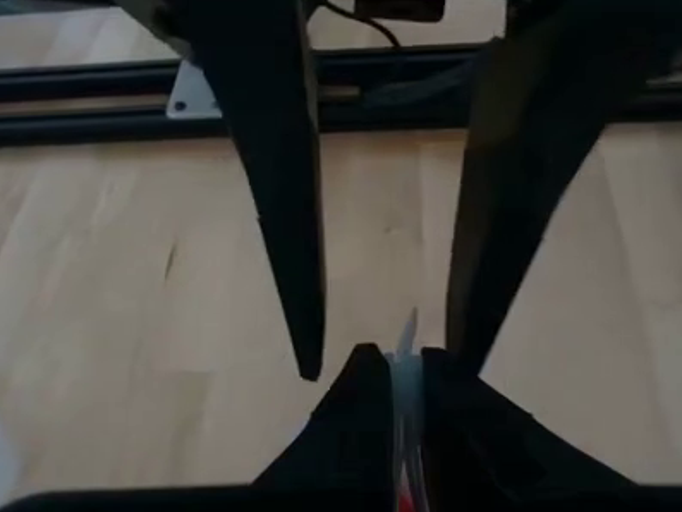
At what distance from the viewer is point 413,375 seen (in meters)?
0.093

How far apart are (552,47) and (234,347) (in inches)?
10.95

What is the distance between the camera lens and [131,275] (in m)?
0.381

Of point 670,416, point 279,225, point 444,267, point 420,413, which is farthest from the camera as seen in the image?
point 444,267

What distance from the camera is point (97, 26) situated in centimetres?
54.0

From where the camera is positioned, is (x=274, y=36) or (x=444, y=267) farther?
(x=444, y=267)

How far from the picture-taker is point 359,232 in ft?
1.245

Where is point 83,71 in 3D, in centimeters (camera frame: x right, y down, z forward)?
(-21.5, -15.4, 47.6)

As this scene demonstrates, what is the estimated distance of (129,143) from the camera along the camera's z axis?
17.77 inches

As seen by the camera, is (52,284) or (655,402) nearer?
(655,402)

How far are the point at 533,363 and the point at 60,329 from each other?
29.7cm

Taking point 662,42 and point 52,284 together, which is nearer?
point 662,42

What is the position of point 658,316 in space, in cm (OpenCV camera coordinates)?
(18.9, 3.6, 32.2)

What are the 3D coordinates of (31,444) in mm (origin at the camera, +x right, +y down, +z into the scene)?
(-180, 110, 324)

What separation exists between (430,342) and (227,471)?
0.449 feet

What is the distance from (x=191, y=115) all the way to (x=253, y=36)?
349 mm

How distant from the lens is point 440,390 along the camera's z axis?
0.084 m

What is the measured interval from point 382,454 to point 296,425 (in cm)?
26.0

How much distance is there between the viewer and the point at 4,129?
454mm

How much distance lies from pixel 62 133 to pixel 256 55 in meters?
0.409

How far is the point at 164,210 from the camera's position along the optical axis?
16.12 inches

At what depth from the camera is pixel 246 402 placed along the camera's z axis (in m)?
0.323

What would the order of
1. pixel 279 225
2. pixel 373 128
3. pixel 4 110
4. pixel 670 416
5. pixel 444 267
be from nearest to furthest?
pixel 279 225 < pixel 670 416 < pixel 444 267 < pixel 373 128 < pixel 4 110
